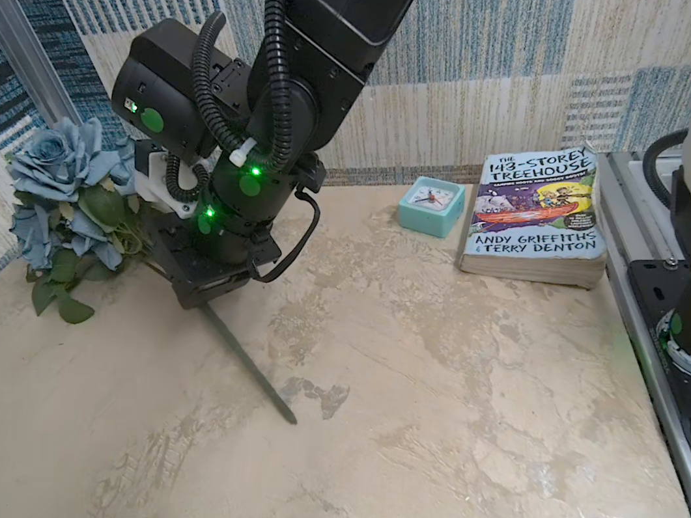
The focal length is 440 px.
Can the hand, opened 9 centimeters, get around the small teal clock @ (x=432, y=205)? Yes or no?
Yes.
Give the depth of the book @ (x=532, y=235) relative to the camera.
Close to 44.5 centimeters.
